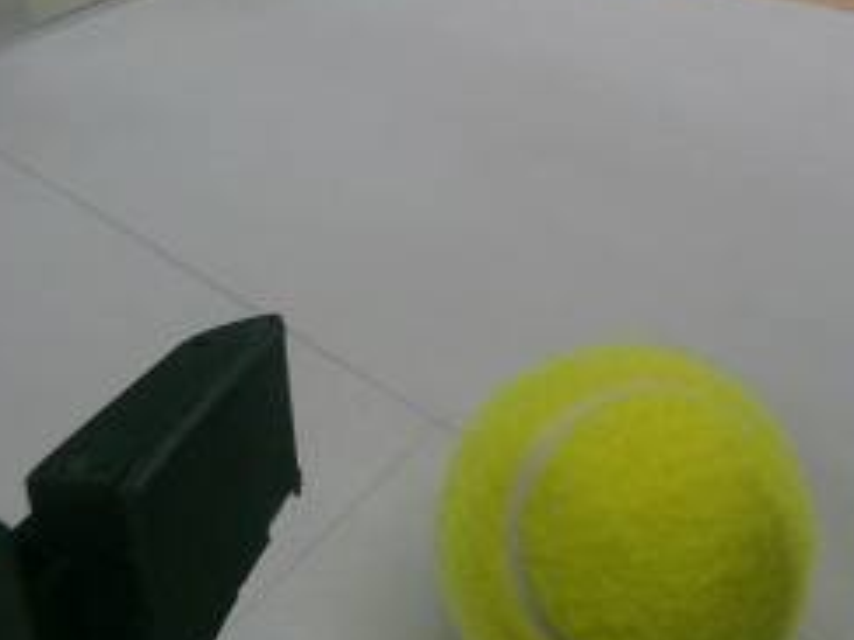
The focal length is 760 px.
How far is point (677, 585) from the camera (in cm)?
11.0
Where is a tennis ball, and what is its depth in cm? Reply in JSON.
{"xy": [628, 529], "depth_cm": 11.1}
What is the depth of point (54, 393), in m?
0.218
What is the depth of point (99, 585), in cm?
6.2
